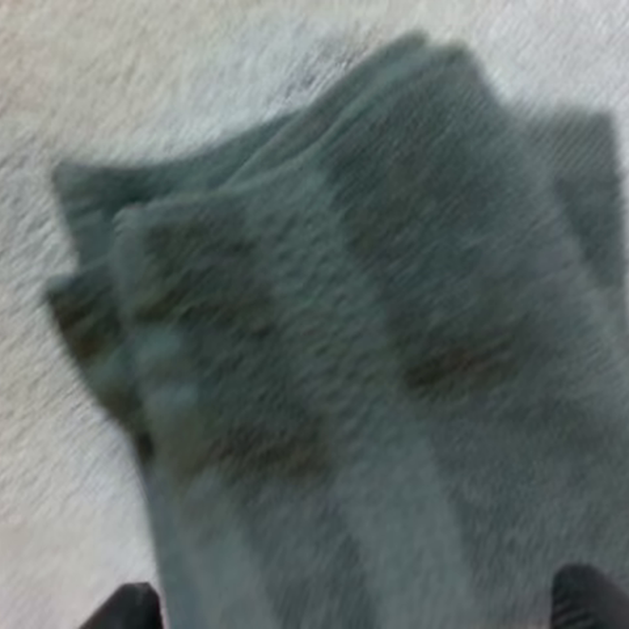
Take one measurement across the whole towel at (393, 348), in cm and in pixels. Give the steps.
Real size ≈ 16.1 cm
Edge pixels: (111, 407), (623, 301)
Size in pixels = √((623 - 111)² + (407 - 301)²) = 523 px
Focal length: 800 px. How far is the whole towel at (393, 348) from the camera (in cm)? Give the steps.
Distance = focal length · real size / size in pixels = 800 · 16.1 / 523 = 24.6 cm
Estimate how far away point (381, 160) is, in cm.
23.3
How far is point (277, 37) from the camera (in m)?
0.237
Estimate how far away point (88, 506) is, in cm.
25.7
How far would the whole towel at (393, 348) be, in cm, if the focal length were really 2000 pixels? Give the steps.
Distance = focal length · real size / size in pixels = 2000 · 16.1 / 523 = 61.6 cm
